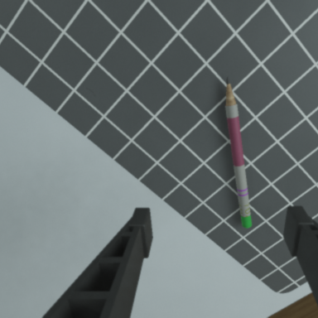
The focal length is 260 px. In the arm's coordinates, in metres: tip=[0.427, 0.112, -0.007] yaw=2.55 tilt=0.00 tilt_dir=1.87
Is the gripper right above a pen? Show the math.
Pen: pixel (238, 156)
Going straight down, the gripper lands at: (210, 162)
Gap right in the picture: about 0.020 m
Gap up in the picture: about 0.009 m
Picture right, in the arm's axes = (cos(yaw), sin(yaw)) = (cos(2.55), sin(2.55)) = (-0.830, 0.558)
Picture up, in the arm's axes = (-sin(yaw), cos(yaw)) = (-0.558, -0.830)
Move = gap right * picture right + gap up * picture up = 0.020 * (-0.830, 0.558) + 0.009 * (-0.558, -0.830) = (-0.022, 0.004) m
New position = tip + move = (0.427, 0.112) + (-0.022, 0.004) = (0.405, 0.116) m
Distance to move = sqrt((-0.022)^2 + 0.004^2) = 0.022 m
Lined up (within 0.02 m)? 0.022 >= 0.02, so no
